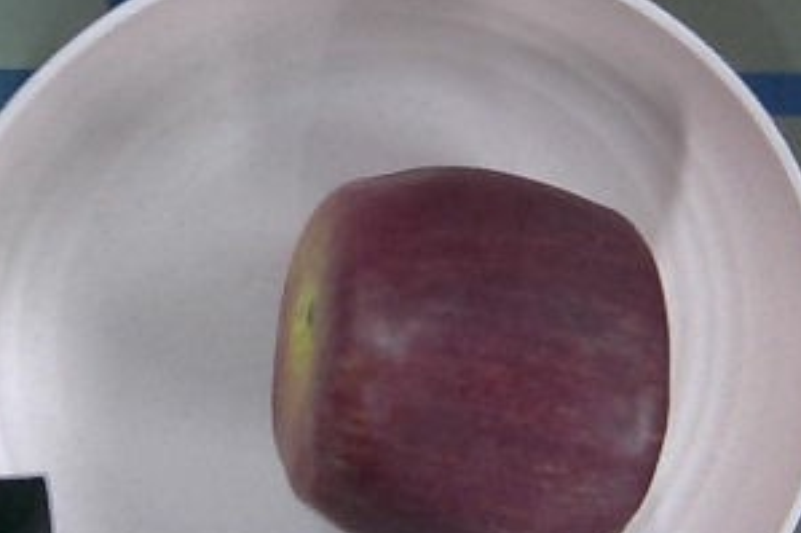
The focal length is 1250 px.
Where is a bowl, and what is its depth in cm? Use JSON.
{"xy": [132, 202], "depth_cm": 27.1}
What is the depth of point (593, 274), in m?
0.215
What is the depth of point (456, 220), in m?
0.217
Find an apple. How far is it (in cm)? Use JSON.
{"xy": [470, 368], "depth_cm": 20.5}
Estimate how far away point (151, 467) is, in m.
0.289
